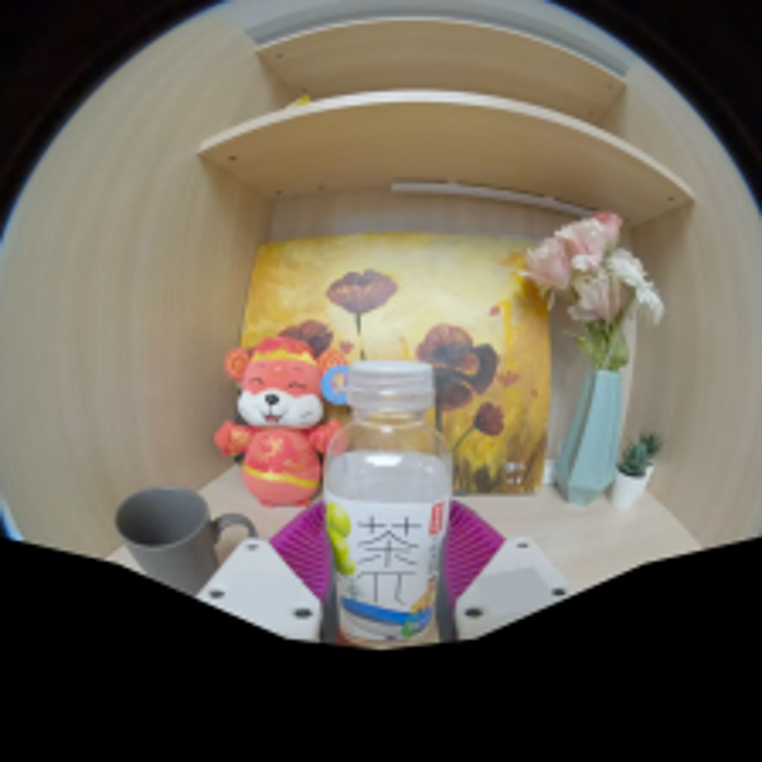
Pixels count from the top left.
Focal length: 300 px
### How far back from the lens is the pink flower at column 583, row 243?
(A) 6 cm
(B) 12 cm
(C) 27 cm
(C)

